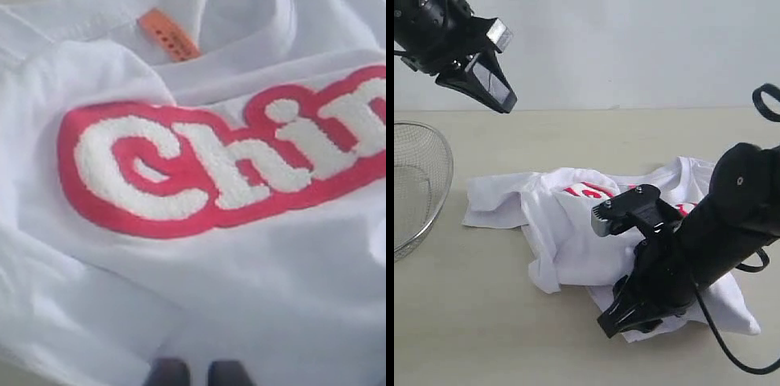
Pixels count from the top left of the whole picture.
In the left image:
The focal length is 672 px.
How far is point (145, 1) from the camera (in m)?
0.355
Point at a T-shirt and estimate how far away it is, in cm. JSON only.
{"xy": [257, 282], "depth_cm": 28.3}
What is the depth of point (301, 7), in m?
0.380
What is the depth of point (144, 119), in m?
0.310
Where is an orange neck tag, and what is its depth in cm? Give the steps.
Pixel: (169, 33)
Endpoints: (145, 13), (191, 59)
Span in pixels = √((191 − 145)² + (59 − 13)²) = 65 px
Real span ≈ 3.4 cm
Distance from the camera = focal length × real span / span in pixels = 672 × 3.4 / 65 = 35.2 cm
